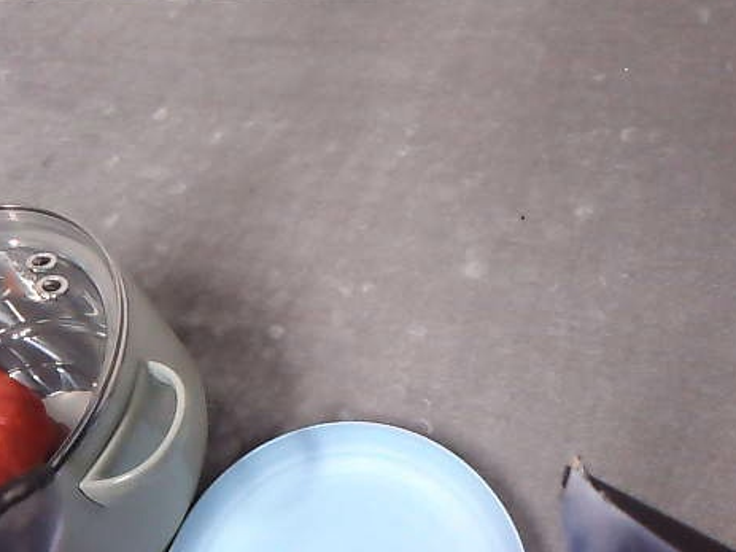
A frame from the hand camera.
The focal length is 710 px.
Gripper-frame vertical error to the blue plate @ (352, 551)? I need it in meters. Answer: down 0.183 meters
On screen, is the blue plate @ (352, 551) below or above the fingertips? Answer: below
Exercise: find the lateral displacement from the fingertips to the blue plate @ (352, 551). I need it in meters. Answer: right 0.023 meters
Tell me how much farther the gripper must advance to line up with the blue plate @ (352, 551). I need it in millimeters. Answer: 221 millimeters
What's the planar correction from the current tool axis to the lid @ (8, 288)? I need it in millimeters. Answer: left 191 millimeters, down 57 millimeters
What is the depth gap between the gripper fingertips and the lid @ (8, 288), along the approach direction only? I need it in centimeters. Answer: 32.0 centimeters
